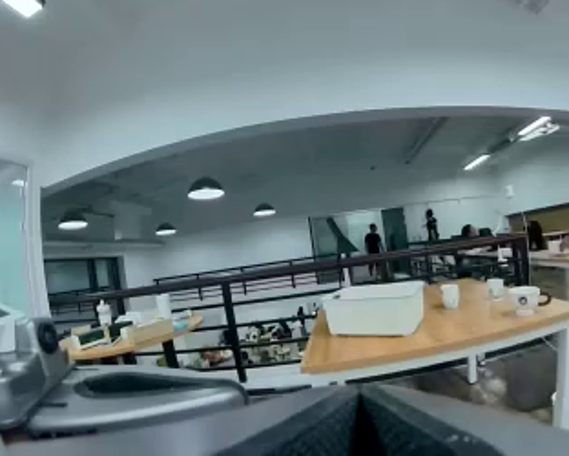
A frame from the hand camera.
What depth does the camera see the surface at x=506, y=39 at in feet?
Its depth is about 6.0 ft.

Could you estimate how far the basket at x=378, y=310 is from the camera in feet?
Roughly 2.8 ft.

Estimate how far from the lens the surface at x=141, y=336 is. [feet]
It's 4.4 ft away.

From the viewpoint of this shot, is the surface at x=482, y=92 under 15 ft away? Return a boolean.
True

Quick check: how far is the surface at x=398, y=51 from the basket at x=378, y=310 in feet?
~7.4 ft

More than 3 ft between the camera and the surface at x=449, y=51? Return a boolean.
True

